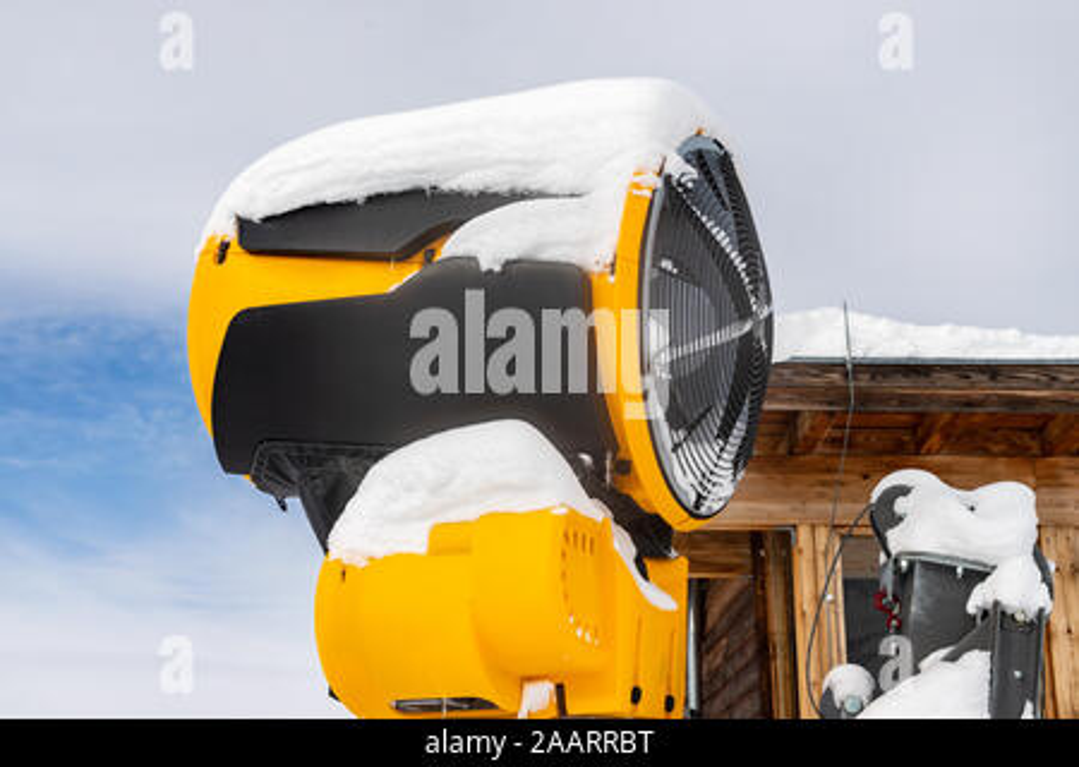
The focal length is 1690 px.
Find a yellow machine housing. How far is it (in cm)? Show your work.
Position in the image: (495, 557)
Edges: (221, 236), (605, 715)
Size in pixels = sqrt((605 - 221)**2 + (715 - 236)**2) = 614 px
Physical size ~ 156.2 cm
Depth = focal length * physical size / size in pixels = 1690 * 156.2 / 614 = 429.9 cm
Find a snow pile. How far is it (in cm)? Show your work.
Position in the image: (492, 161)
Edges: (224, 195), (713, 133)
Size in pixels = sqrt((713 - 224)**2 + (195 - 133)**2) = 493 px
Physical size ~ 134.3 cm
Depth = focal length * physical size / size in pixels = 1690 * 134.3 / 493 = 460.4 cm
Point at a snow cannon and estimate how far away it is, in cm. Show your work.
Position in the image: (480, 334)
Edges: (375, 713), (576, 85)
Size in pixels = sqrt((576 - 375)**2 + (713 - 85)**2) = 659 px
Physical size ~ 178.4 cm
Depth = focal length * physical size / size in pixels = 1690 * 178.4 / 659 = 457.5 cm
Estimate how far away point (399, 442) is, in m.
4.521
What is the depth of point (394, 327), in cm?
447.4
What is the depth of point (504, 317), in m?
4.393
